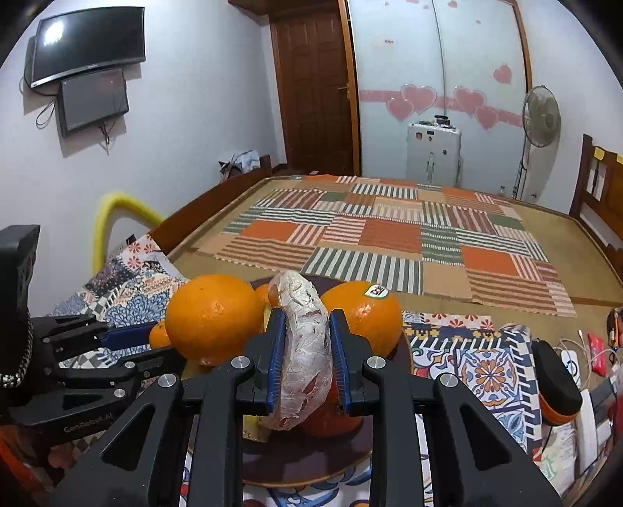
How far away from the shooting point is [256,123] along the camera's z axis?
2125mm

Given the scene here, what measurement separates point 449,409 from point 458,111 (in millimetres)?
2040

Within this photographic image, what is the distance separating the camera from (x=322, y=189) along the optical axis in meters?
1.039

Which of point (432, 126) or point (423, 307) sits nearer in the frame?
point (423, 307)

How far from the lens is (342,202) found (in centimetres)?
90.3

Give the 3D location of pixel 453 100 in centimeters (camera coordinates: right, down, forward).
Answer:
(113.0, -119.1, 126.0)

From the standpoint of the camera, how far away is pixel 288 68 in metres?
2.008

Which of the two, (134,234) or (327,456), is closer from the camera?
(327,456)

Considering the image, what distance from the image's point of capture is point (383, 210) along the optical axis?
32.18 inches

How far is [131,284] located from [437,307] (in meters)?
0.573

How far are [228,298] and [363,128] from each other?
1968 millimetres

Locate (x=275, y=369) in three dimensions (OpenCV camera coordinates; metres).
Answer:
(-0.010, 0.040, 0.080)

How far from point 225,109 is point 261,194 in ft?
3.997

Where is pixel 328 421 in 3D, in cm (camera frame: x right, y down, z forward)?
(1.4, 9.1, 11.3)

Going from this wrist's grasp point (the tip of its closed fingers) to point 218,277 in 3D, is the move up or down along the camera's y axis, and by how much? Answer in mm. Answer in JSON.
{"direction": "up", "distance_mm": 25}

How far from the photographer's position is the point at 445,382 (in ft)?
0.207

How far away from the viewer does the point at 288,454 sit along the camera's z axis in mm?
112

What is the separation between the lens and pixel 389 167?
5.884 ft

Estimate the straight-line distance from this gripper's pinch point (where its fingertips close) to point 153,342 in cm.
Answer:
12.0

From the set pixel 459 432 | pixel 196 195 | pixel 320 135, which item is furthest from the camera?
pixel 320 135

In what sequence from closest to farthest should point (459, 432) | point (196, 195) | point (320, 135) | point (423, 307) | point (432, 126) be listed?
point (459, 432) < point (423, 307) < point (432, 126) < point (196, 195) < point (320, 135)

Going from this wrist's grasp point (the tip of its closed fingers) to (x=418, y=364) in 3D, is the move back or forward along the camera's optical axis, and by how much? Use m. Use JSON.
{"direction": "forward", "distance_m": 0.039}

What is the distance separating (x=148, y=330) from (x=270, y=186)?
1.070m

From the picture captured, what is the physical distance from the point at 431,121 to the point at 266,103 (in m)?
1.766

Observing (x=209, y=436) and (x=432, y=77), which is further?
(x=432, y=77)

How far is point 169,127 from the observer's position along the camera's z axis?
1196 mm

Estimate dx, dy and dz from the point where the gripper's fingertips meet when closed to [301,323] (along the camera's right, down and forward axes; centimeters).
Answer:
(-0.2, -0.7, -1.9)
